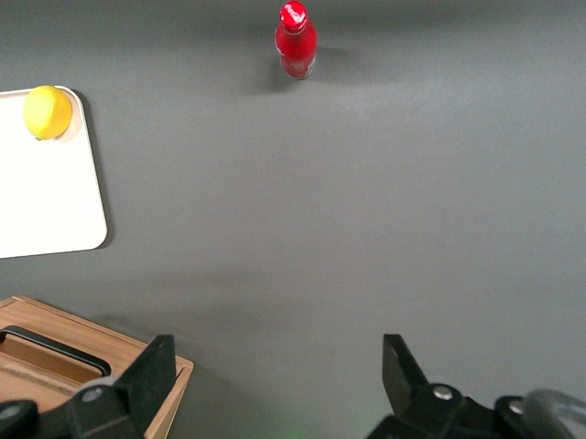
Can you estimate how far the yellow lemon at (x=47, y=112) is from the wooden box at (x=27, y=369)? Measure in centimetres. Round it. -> Straight line: 37 cm.
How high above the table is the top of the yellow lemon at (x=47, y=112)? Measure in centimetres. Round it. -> It reaches 5 cm.
